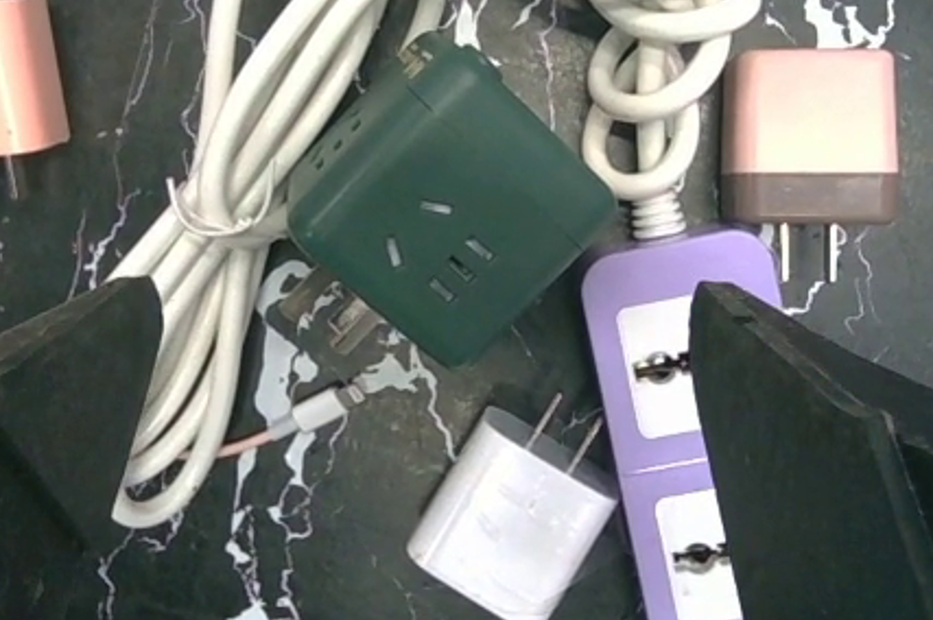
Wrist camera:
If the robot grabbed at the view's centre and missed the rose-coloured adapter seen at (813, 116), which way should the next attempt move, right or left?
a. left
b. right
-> b
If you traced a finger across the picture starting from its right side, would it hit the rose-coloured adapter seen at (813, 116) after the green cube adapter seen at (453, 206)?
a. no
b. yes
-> a
